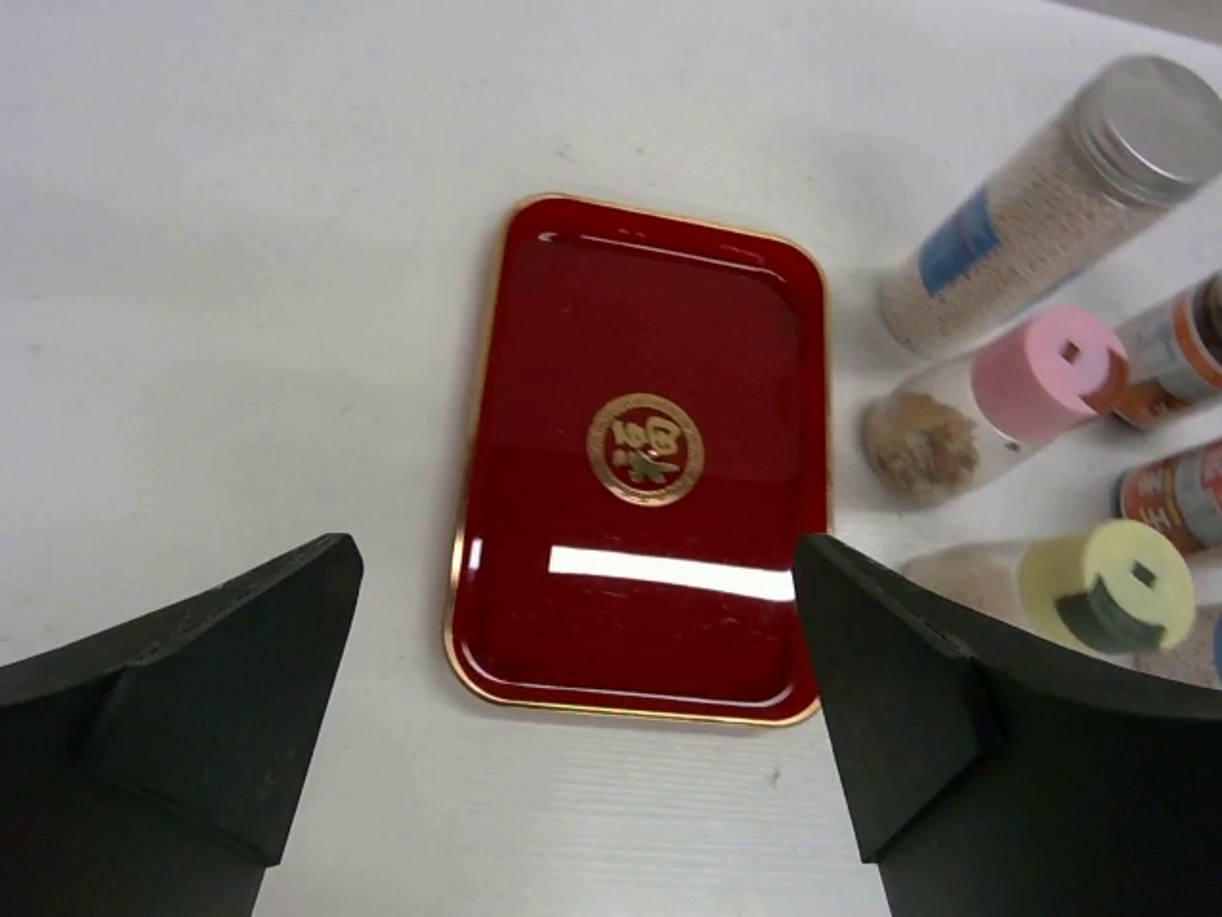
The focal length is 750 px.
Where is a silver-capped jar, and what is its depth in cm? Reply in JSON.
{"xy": [1131, 148], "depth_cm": 26.3}
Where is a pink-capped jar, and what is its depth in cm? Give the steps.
Position in the image: (990, 405)
Edge pixels: (873, 467), (1119, 344)
Size in pixels = √((1119 − 873)² + (467 − 344)²) = 275 px
Physical size ≈ 11.4 cm
Distance from the camera = focal length × physical size / size in pixels = 750 × 11.4 / 275 = 31.1 cm
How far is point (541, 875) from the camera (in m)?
0.291
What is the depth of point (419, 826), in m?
0.288
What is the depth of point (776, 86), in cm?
44.0
